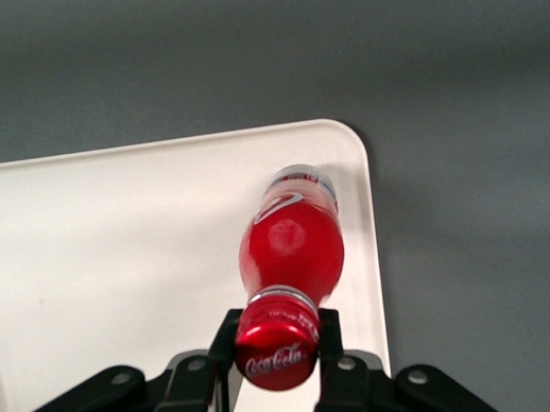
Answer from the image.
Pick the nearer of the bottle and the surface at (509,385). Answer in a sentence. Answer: Pretty sure it's the bottle.
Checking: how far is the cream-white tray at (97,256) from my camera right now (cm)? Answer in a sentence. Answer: Its depth is about 37.0 cm.
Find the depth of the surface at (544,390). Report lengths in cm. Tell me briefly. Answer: Roughly 32.9 cm.
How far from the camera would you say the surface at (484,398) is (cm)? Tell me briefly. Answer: Somewhere near 33.9 cm.
